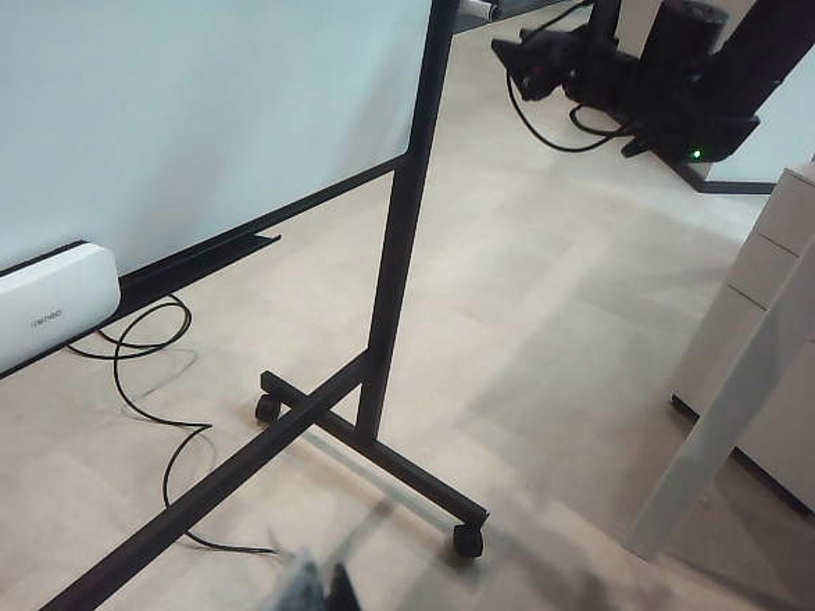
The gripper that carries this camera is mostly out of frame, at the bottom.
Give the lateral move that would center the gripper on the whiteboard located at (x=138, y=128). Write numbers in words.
Left: seventeen centimetres

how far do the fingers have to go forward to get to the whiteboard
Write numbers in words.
Forty-one centimetres

